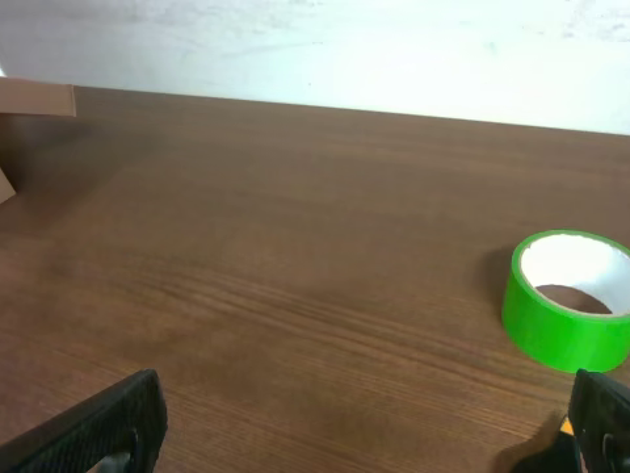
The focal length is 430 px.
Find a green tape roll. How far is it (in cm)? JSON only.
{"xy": [568, 339], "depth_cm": 25.8}
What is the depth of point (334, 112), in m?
0.647
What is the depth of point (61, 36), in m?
0.758
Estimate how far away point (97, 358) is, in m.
0.300
